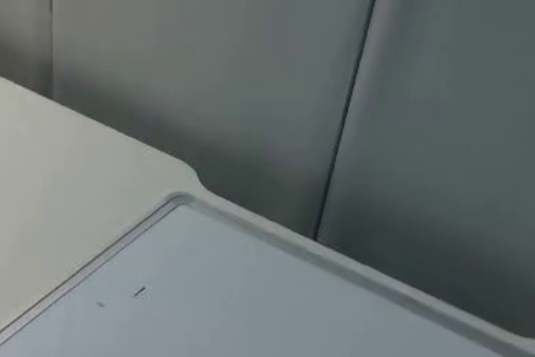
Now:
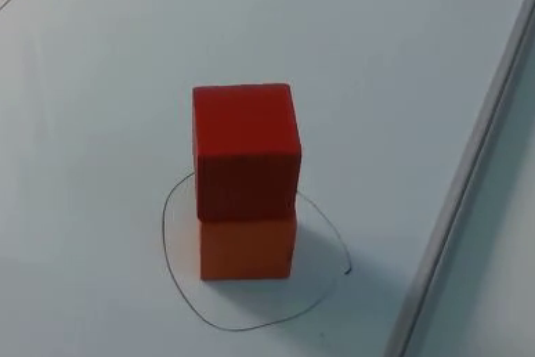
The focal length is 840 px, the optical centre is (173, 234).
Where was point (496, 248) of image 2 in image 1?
out of view
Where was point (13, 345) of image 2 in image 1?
out of view
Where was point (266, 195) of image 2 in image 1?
out of view
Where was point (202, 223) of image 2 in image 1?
out of view
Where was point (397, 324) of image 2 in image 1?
out of view
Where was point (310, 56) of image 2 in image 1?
out of view
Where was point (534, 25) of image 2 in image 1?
out of view
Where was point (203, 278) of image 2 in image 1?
out of view
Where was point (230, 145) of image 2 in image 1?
out of view
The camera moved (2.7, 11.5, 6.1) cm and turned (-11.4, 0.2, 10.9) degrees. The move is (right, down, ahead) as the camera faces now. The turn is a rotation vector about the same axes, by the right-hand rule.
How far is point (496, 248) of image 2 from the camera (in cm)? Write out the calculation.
Match in image 1: out of view, so can't triangulate
Estimated depth: about 48.7 cm
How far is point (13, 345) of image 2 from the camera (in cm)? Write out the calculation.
Match in image 1: out of view, so can't triangulate
Estimated depth: about 45.4 cm
